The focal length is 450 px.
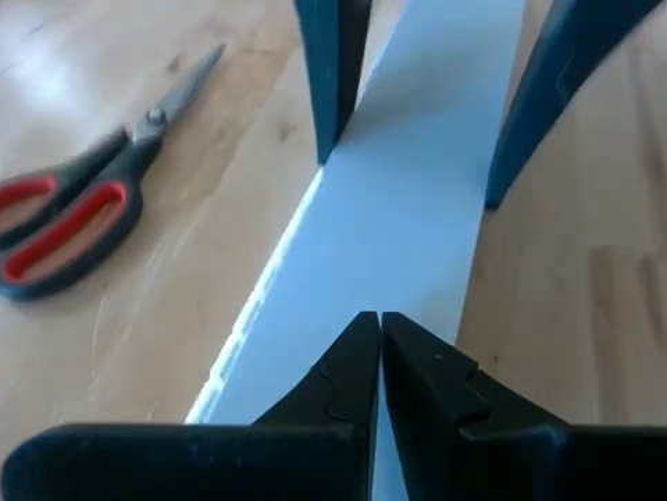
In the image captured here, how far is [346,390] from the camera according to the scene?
0.216ft

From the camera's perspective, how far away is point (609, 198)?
0.714 ft

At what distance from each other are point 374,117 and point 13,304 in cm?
16.5

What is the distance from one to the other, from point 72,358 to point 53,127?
151 mm

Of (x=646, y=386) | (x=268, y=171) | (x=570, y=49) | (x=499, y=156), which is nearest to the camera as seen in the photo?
(x=570, y=49)

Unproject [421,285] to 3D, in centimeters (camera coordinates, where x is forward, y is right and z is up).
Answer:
(11.6, 2.3, -0.9)

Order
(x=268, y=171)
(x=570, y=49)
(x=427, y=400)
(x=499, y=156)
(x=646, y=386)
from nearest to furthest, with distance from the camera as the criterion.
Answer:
1. (x=427, y=400)
2. (x=570, y=49)
3. (x=499, y=156)
4. (x=646, y=386)
5. (x=268, y=171)

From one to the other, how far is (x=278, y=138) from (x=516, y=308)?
0.487ft

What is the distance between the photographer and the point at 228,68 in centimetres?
28.6

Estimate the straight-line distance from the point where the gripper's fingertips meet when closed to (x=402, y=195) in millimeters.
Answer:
43

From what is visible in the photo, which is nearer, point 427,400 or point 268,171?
point 427,400

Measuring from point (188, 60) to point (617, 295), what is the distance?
27.8 centimetres

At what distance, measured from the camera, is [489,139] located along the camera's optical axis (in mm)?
143

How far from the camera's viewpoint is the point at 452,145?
0.467 ft

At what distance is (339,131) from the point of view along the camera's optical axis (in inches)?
5.59

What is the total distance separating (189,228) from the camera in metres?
0.21

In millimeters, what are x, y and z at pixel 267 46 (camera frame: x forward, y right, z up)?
(302, -44, 136)

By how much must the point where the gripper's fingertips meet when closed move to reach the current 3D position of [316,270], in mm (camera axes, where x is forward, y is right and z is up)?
(9, -15, 15)

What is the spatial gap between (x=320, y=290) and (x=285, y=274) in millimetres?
10

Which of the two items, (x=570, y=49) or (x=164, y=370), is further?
(x=164, y=370)

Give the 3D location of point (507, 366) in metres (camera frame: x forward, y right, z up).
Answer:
(0.168, 0.066, -0.044)

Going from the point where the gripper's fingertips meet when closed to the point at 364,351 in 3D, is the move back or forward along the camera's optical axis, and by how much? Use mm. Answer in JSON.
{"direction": "back", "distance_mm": 29}

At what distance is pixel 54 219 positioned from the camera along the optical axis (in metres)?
0.20

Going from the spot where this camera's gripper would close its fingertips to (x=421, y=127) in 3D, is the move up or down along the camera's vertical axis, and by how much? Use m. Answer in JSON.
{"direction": "up", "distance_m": 0.060}

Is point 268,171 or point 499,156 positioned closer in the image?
point 499,156

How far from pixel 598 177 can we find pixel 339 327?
18.5 cm

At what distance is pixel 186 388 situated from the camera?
0.538 ft
